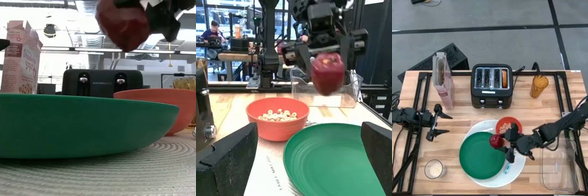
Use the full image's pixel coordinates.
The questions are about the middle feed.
[request] Under 90 millimeters from my fingertips to the apple @ (327, 73)? Answer in JSON.
[reply] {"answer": false}
